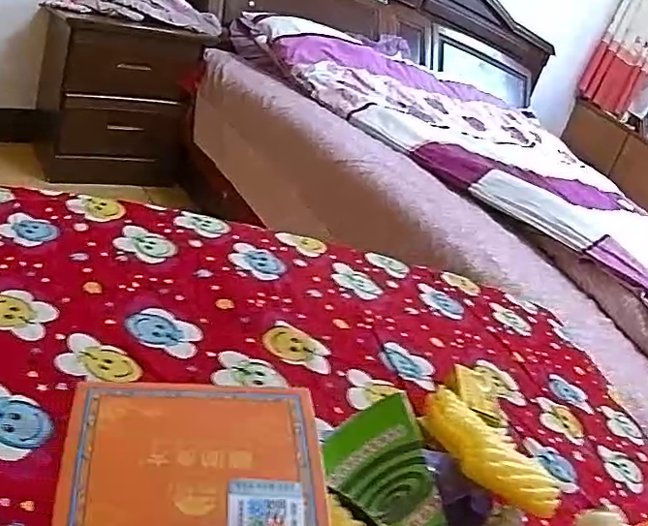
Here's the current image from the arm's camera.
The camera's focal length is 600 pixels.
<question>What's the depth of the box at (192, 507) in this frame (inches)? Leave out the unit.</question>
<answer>3.3</answer>
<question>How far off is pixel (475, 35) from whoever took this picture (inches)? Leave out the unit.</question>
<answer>103.1</answer>
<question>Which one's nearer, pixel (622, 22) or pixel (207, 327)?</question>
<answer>pixel (207, 327)</answer>
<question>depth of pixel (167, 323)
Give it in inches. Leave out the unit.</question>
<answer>11.7</answer>
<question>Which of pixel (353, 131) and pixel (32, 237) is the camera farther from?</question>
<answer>pixel (353, 131)</answer>
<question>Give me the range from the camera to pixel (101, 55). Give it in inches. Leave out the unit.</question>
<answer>60.1</answer>
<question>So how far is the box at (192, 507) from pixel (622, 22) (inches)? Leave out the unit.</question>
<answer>149.9</answer>
